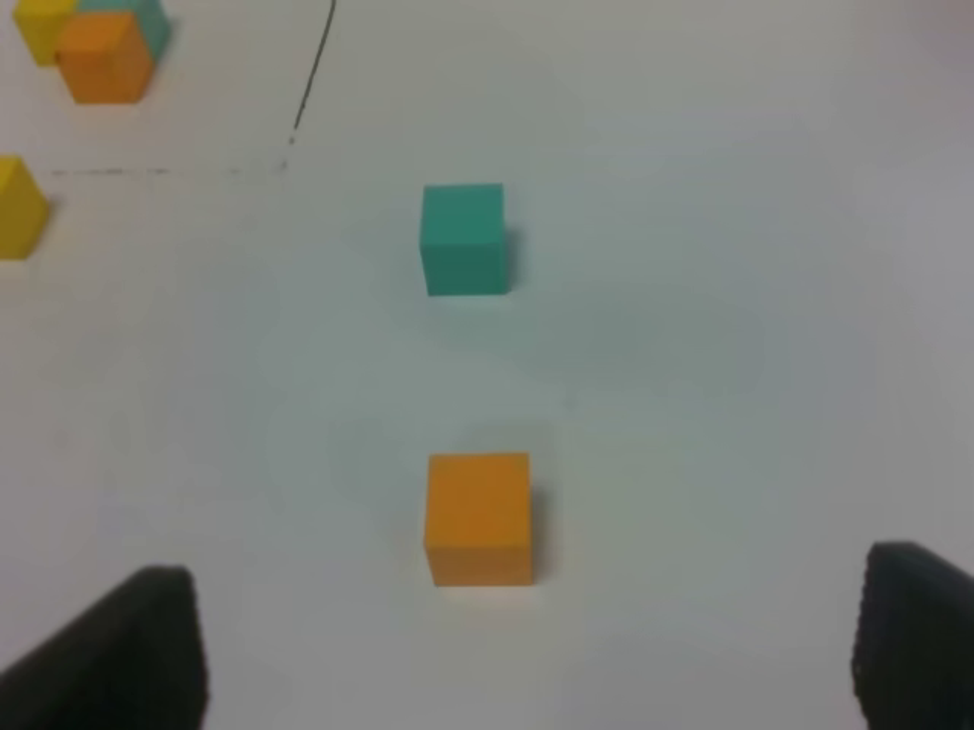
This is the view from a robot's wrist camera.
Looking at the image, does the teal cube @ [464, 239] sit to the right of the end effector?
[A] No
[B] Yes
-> [A] No
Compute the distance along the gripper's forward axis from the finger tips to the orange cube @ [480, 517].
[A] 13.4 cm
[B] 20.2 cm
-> [B] 20.2 cm
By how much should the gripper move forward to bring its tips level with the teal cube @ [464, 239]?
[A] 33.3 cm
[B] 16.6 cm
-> [A] 33.3 cm
